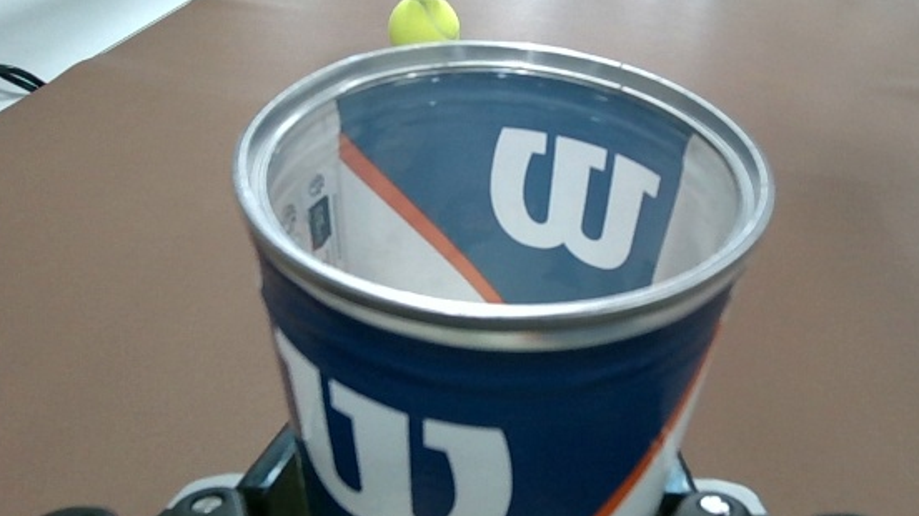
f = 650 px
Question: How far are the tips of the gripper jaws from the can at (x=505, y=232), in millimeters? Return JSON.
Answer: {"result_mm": 62}

